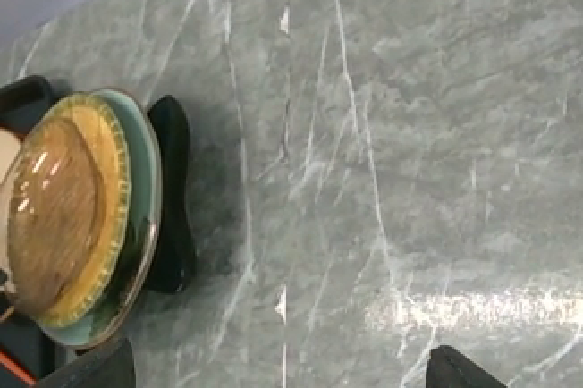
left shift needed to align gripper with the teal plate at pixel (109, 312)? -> Yes
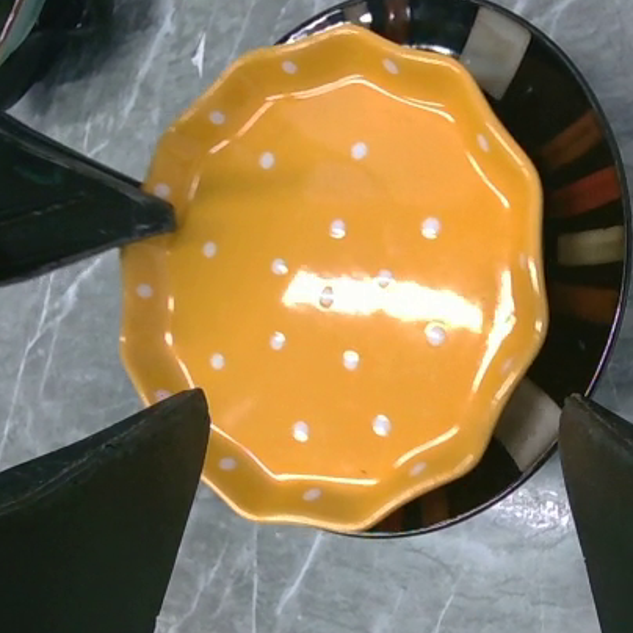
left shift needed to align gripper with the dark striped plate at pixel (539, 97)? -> No
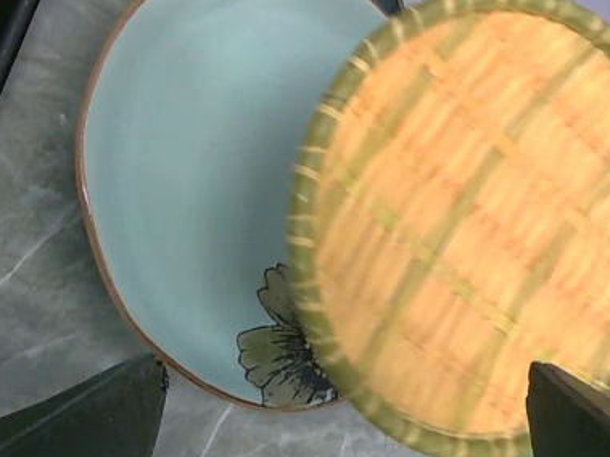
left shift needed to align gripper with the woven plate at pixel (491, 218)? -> No
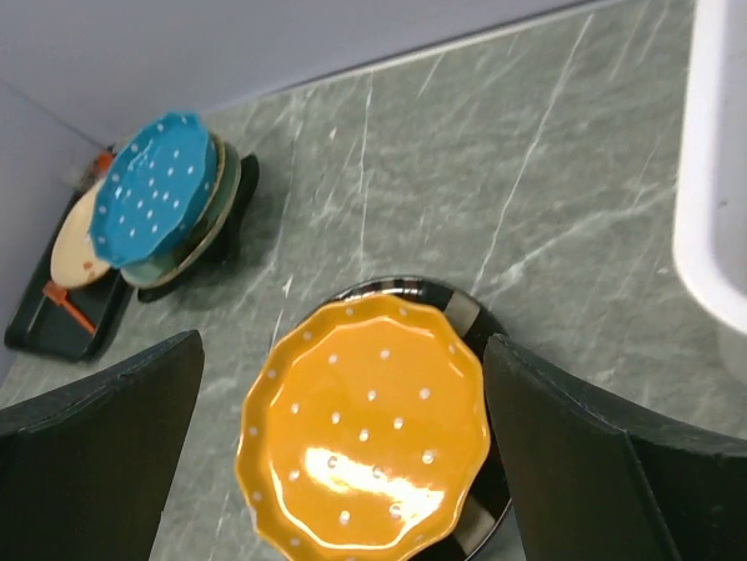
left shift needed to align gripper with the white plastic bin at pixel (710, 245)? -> No
